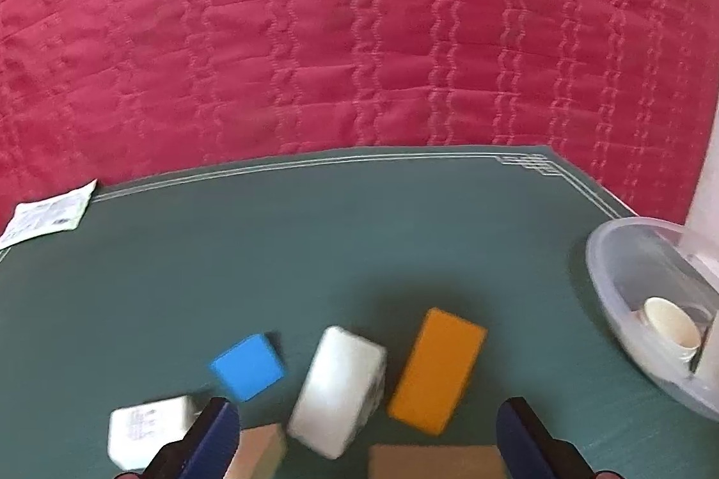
Which direction should the paper slip be nudged, left or right, to bring it sideways toward the white block near column 338, row 399 in the picture?
(a) right (b) left
=> (a)
Which way must the camera pan, left or right, for the white charger to leave the frame without ever passing the middle?
(a) left (b) right
=> (b)
To fix the centring error on the white charger, should the camera be rotated right or left?
(a) right (b) left
=> (b)
Moving straight from the camera at a steady speed, which of the paper slip or the white charger would be reached sooner?
(a) the paper slip (b) the white charger
=> (b)
Which word wrongly describes where the orange block near column 437, row 370 is relative to the paper slip, left or right?
(a) right (b) left
=> (b)
If a marble started at the bowl near column 618, row 261 and rolled straight toward the left edge of the photo, would it cross the photo's centre line?
(a) no (b) yes
=> (b)
